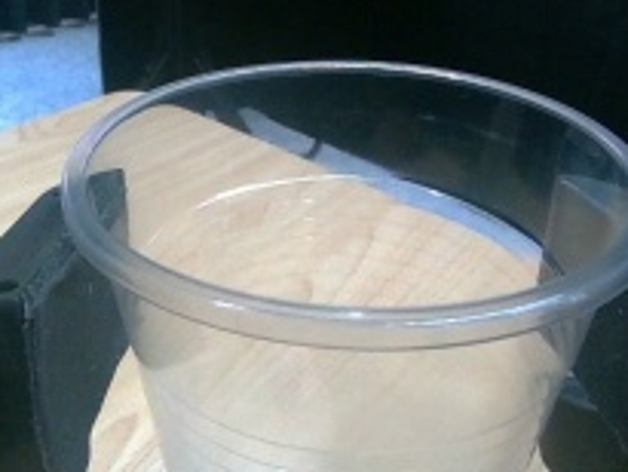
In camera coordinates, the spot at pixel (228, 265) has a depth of 5.0 in.
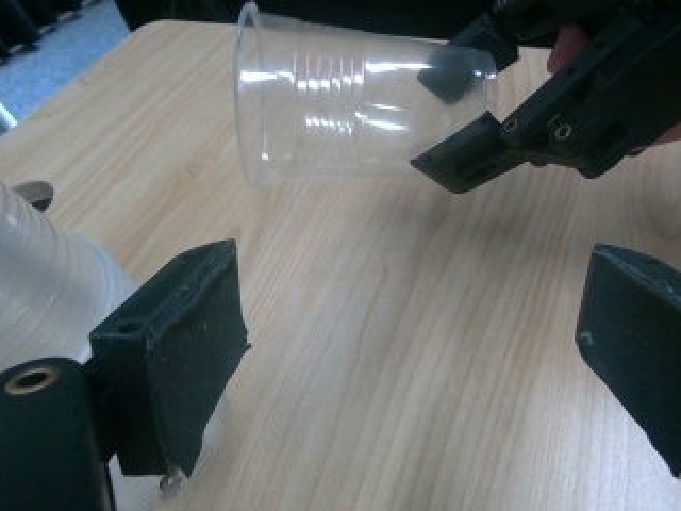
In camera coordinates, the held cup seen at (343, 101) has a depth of 6.6 in.
